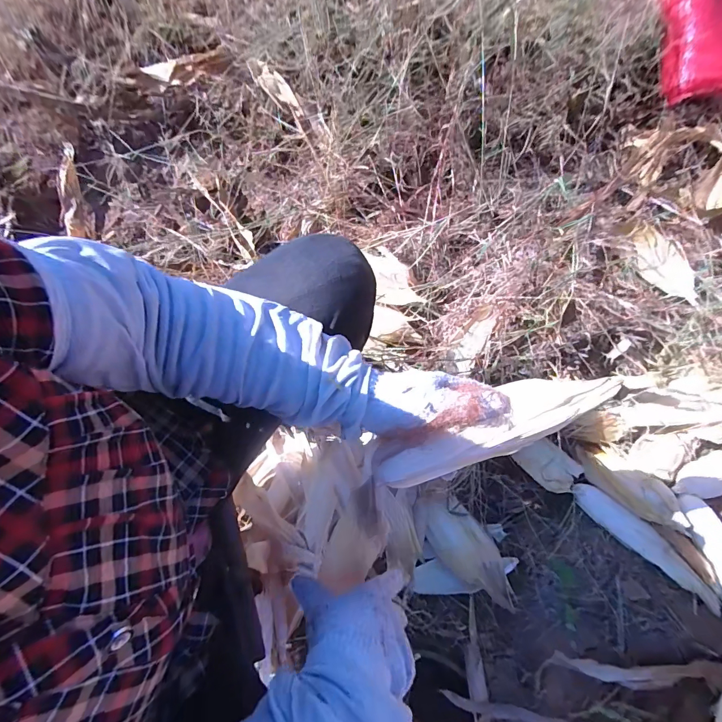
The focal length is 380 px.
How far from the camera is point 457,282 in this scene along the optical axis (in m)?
0.806

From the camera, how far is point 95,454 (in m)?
0.224

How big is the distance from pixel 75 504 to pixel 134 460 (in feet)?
0.138

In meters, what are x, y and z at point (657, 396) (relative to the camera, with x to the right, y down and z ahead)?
(0.530, 0.063, 0.687)

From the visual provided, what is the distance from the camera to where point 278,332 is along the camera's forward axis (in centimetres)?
36.6

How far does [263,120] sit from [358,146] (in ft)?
0.876

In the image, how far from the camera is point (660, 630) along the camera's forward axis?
25.46 inches

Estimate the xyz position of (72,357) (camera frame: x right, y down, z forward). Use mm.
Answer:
(-194, -2, 258)

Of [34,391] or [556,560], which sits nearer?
[34,391]

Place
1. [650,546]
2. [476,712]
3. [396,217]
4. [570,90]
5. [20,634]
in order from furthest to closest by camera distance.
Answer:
[570,90] → [396,217] → [650,546] → [476,712] → [20,634]

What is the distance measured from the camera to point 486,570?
26.68 inches

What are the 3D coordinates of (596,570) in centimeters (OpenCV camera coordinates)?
(41.2, 36.7, 67.2)

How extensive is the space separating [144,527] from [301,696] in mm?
181

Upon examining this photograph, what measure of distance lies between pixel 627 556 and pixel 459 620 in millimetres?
315

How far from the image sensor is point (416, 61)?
2.510 feet

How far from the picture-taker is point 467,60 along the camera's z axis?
711 mm

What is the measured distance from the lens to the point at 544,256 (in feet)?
2.734

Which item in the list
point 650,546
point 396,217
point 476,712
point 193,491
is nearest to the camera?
point 193,491

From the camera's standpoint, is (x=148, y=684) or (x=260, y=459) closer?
(x=148, y=684)

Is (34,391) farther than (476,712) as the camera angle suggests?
No

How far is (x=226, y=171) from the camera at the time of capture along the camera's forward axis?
0.970 meters

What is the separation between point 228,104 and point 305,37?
0.215 meters

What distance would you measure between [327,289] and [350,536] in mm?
439
